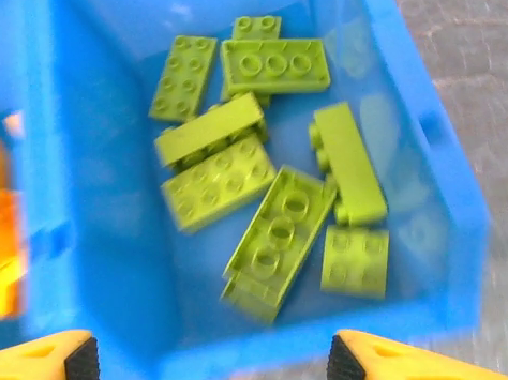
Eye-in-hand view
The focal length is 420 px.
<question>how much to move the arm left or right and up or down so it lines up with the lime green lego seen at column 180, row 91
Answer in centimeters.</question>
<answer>2.2 cm to the left / 1.0 cm up</answer>
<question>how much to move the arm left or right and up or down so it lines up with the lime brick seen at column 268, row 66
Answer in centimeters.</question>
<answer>3.4 cm to the right / 3.0 cm up</answer>
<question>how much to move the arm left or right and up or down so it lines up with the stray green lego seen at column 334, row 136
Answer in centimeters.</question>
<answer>6.5 cm to the right / 0.2 cm up</answer>
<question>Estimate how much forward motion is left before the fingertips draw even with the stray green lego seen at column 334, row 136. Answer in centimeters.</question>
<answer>Approximately 14.5 cm</answer>
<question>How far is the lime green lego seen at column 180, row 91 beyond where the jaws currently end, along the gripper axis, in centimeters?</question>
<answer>Approximately 21.5 cm</answer>
